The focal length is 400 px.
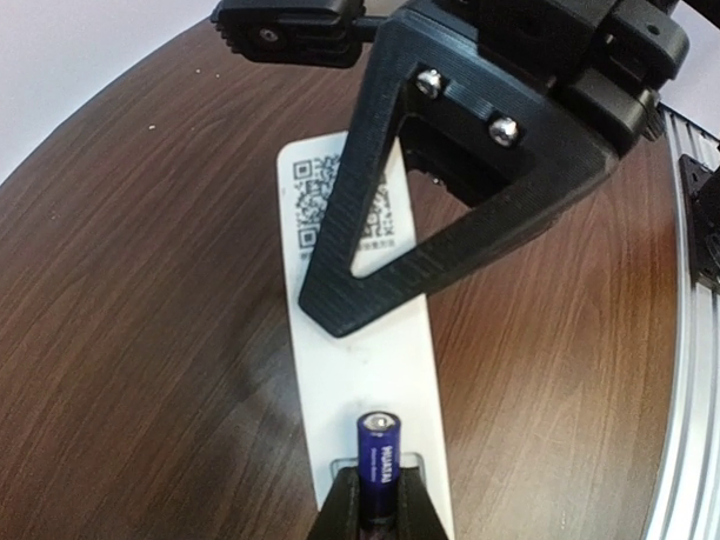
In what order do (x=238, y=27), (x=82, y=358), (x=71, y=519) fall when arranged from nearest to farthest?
1. (x=238, y=27)
2. (x=71, y=519)
3. (x=82, y=358)

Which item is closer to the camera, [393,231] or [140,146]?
[393,231]

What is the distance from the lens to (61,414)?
8.42 inches

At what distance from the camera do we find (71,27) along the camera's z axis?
1.201 ft

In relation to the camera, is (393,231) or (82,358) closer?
(393,231)

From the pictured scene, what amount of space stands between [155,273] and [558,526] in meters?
0.33

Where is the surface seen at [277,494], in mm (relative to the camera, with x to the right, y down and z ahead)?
(-49, 128, 199)

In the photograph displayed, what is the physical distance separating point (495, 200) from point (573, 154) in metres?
0.02

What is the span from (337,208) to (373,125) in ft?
0.07

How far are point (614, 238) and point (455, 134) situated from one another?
0.939 ft

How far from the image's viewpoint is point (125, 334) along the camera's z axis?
0.25 meters

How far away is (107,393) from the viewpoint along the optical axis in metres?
0.23

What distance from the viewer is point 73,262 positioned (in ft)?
0.92

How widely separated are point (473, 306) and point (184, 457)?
0.701 feet

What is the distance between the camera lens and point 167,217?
0.995 feet

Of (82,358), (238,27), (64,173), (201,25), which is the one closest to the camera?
(238,27)

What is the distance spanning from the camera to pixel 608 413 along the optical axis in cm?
22.1

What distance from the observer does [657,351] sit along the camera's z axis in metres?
0.24

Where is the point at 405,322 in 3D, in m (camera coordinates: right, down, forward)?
(0.011, 0.013, 0.095)

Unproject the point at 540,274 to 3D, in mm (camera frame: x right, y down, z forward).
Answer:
(136, 3, 278)

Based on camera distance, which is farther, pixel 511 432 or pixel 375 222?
pixel 511 432

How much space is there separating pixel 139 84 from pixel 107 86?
6.0 centimetres

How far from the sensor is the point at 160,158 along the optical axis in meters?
0.34
